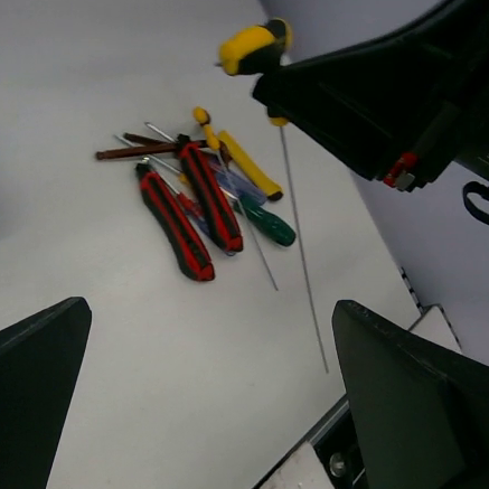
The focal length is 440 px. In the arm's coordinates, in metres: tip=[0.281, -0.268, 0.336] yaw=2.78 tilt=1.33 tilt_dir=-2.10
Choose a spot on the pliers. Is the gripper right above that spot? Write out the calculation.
Pliers: pixel (210, 198)
Where the gripper would land: (24, 389)
Gap right in the image ≈ 0.163 m
Gap up in the image ≈ 0.227 m
Image right, in the arm's axes = (cos(yaw), sin(yaw)) = (cos(2.78), sin(2.78)) = (-0.935, 0.354)
Image up, in the arm's axes = (-sin(yaw), cos(yaw)) = (-0.354, -0.935)
Move = gap right · image right + gap up · image up = 0.163 · (-0.935, 0.354) + 0.227 · (-0.354, -0.935) = (-0.233, -0.155) m
Target = tip + move = (0.281, -0.268) + (-0.233, -0.155) = (0.048, -0.423) m
Length of the move = √((-0.233)² + (-0.155)²) = 0.280 m
Lined up (within 0.02 m)? 0.280 ≥ 0.02, so no
